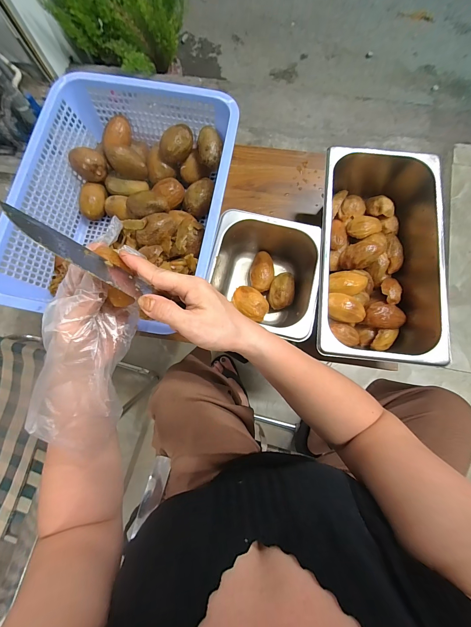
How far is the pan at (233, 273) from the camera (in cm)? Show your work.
Edges: (310, 224), (285, 339)
Physical size ≈ 18.6 cm
Apparent size = √((310 − 285)² + (339 − 224)²) = 118 px
Focal length ≈ 270 px
Distance = focal length × physical size / apparent size = 270 × 18.6 / 118 = 42.6 cm
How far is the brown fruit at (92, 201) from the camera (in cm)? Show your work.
Edges: (92, 183), (92, 221)
Physical size ≈ 6.7 cm
Apparent size = 221 − 183 = 38 px
Distance = focal length × physical size / apparent size = 270 × 6.7 / 38 = 47.6 cm
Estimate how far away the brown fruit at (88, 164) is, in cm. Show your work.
Edges: (70, 164), (107, 164)
Physical size ≈ 6.2 cm
Apparent size = 107 − 70 = 37 px
Distance = focal length × physical size / apparent size = 270 × 6.2 / 37 = 45.2 cm
